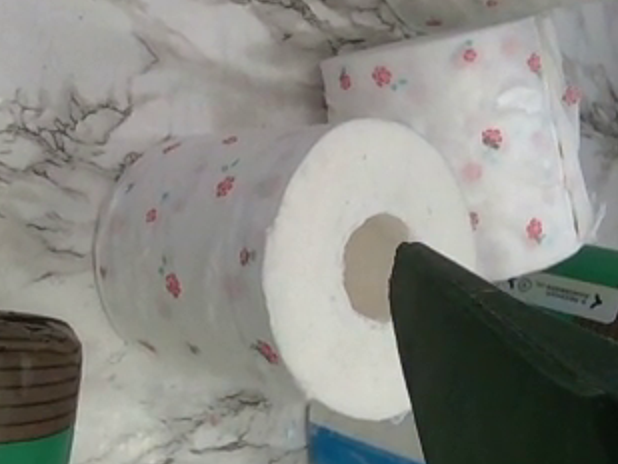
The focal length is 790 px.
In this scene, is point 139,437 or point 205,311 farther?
point 139,437

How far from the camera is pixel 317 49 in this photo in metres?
0.422

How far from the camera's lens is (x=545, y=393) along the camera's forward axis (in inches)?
3.48

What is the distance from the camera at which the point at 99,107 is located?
1.088 feet

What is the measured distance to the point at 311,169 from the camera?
263 mm

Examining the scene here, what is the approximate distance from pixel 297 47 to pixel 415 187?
0.478 feet

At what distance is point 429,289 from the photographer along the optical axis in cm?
12.9

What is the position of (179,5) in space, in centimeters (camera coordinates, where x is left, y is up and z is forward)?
(6.1, 10.7, 36.0)

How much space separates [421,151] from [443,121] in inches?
2.50

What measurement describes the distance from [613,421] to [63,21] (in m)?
0.295

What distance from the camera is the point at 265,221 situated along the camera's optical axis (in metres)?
0.257

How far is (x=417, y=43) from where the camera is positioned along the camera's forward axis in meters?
0.355

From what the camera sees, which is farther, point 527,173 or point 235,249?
point 527,173

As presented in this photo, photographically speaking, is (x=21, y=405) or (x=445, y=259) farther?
(x=21, y=405)

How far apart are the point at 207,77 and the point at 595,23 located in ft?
1.243

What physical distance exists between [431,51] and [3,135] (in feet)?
0.618

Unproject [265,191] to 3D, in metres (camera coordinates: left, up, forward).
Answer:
(0.015, 0.014, 0.264)

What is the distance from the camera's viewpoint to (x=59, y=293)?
32.2 cm

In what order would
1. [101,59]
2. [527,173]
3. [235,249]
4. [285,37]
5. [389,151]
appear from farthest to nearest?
[285,37], [527,173], [101,59], [389,151], [235,249]

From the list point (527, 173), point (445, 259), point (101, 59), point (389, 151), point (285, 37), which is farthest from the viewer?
point (285, 37)

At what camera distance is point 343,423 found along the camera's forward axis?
16.11 inches

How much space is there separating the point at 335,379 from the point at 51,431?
3.81 inches

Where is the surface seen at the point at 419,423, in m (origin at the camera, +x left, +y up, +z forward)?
(-0.018, -0.031, 0.136)
